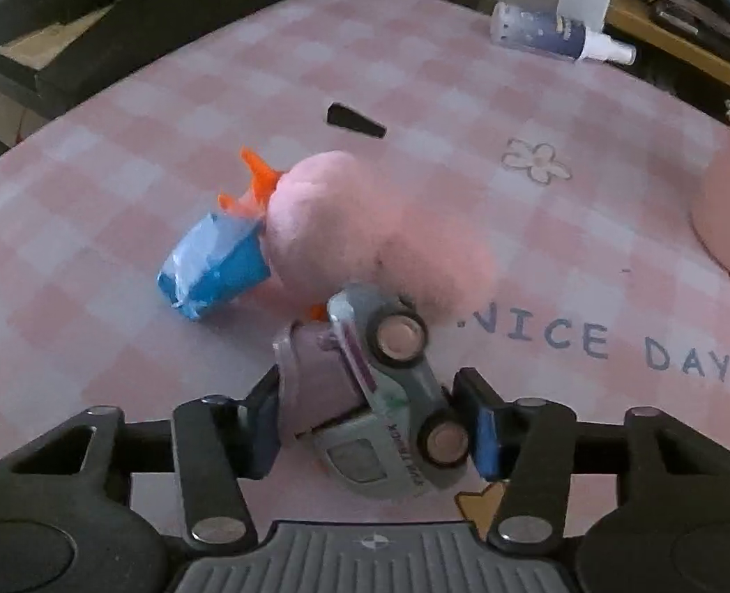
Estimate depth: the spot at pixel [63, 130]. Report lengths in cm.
Around 24.8 centimeters.

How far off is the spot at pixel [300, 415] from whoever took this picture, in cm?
Around 11.7 centimeters.

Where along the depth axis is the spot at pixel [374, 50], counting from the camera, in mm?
Around 322 millimeters.

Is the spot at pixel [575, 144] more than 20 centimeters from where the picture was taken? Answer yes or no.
Yes.

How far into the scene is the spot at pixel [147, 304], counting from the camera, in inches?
Around 7.4 inches.

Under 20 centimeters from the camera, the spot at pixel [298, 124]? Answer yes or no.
No.

